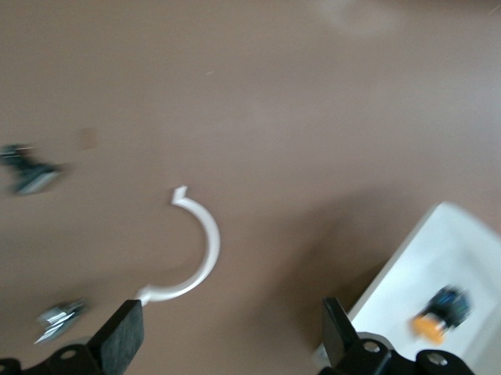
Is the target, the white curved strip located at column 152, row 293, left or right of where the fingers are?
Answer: Left, I think.
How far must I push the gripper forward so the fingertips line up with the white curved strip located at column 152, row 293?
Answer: Still 302 mm.
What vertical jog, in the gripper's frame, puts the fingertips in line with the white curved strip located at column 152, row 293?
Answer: Move the gripper 127 mm down.
